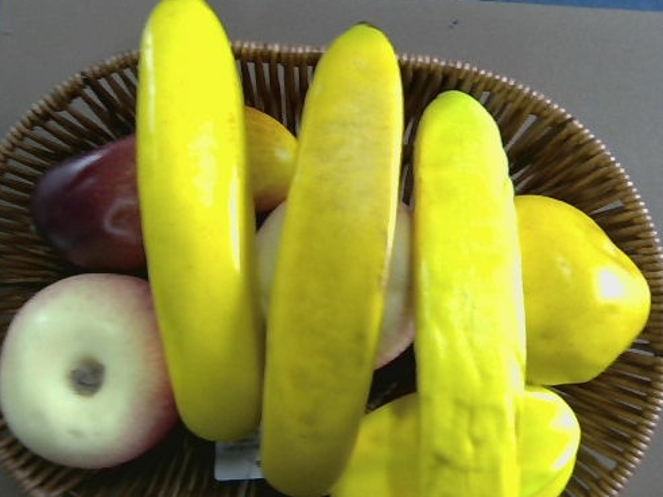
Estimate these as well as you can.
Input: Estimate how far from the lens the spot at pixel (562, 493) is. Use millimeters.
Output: Roughly 274 mm.
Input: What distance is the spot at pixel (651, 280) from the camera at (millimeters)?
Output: Approximately 267 mm.
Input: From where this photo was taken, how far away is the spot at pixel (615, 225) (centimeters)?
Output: I'd say 27.1 cm.
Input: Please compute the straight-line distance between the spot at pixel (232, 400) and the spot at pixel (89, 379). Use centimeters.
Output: I get 6.0 cm.
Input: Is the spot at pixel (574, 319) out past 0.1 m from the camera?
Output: Yes.
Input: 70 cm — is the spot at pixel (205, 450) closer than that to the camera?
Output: Yes.
